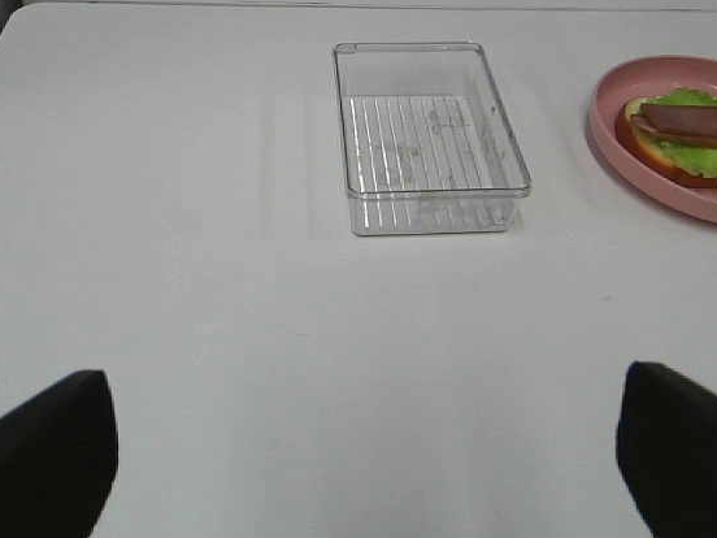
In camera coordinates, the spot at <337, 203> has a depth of 50.0 cm.
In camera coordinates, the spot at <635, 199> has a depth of 51.7 cm.
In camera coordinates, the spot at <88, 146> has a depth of 52.6 cm.
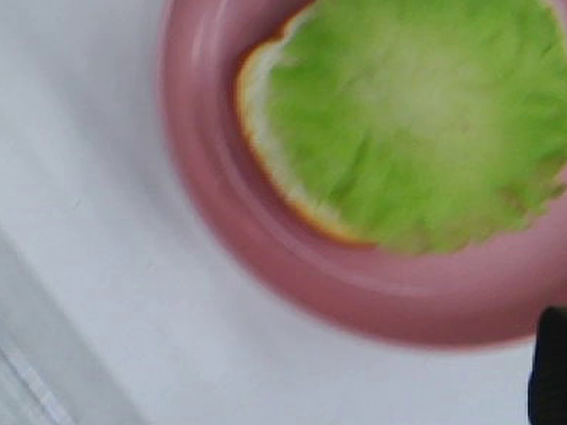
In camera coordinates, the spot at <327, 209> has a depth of 27.5 cm.
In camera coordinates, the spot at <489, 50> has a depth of 27.1 cm.
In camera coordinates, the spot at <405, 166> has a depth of 27.3 cm.
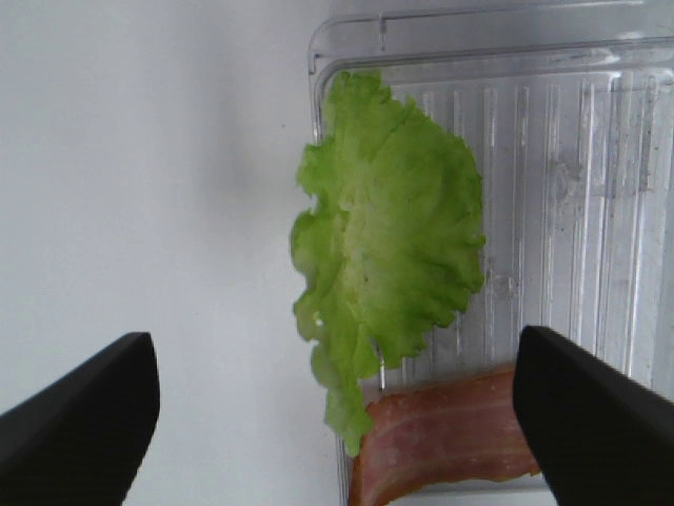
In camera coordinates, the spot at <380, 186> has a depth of 17.6 cm.
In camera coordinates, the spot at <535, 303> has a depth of 20.8 cm.
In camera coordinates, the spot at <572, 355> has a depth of 10.1 cm.
